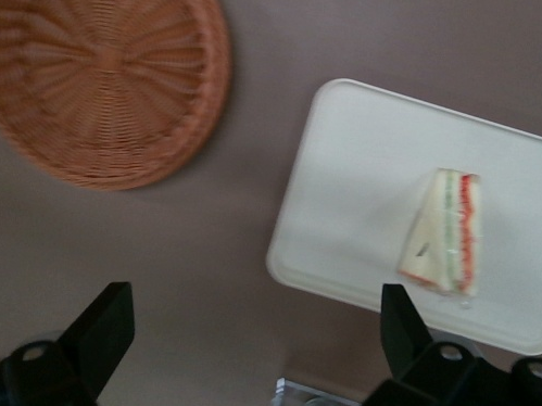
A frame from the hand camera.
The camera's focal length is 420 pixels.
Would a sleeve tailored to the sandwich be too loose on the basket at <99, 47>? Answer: No.
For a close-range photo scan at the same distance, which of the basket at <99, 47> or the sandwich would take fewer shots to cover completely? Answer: The sandwich.
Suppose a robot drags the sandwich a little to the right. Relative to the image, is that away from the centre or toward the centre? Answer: Away from the centre.
